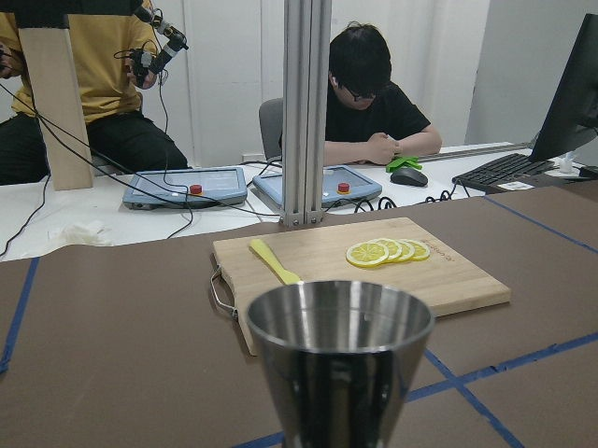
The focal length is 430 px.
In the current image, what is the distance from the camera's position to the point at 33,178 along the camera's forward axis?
1.29m

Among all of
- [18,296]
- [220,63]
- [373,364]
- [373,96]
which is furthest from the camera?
[220,63]

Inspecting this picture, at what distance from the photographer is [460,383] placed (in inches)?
16.23

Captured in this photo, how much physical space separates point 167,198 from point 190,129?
156.2 cm

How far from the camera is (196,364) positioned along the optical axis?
42.7 centimetres

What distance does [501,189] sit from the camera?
3.407 ft

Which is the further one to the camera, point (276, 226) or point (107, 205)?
point (107, 205)

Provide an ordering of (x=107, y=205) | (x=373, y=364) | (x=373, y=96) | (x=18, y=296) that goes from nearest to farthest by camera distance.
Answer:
(x=373, y=364)
(x=18, y=296)
(x=107, y=205)
(x=373, y=96)

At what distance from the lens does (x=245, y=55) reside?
95.95 inches

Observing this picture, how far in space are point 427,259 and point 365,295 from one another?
490 millimetres

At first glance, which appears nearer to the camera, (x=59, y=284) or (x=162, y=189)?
(x=59, y=284)

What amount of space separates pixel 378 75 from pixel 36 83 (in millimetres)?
948

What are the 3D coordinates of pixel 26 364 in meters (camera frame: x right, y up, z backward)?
(-0.265, -0.134, -0.420)

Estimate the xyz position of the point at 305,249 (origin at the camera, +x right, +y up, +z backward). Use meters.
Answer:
(0.008, -0.033, -0.615)

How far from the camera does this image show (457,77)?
2.41m

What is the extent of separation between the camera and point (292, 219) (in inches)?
27.82

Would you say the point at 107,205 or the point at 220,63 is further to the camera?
the point at 220,63

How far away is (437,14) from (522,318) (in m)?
2.37

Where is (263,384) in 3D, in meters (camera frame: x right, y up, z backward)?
(-0.033, -0.147, -0.405)

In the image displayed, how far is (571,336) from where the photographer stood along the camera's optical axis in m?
0.48

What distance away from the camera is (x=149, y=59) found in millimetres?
1204

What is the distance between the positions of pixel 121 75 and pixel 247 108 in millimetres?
1106

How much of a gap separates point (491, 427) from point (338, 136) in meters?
1.24
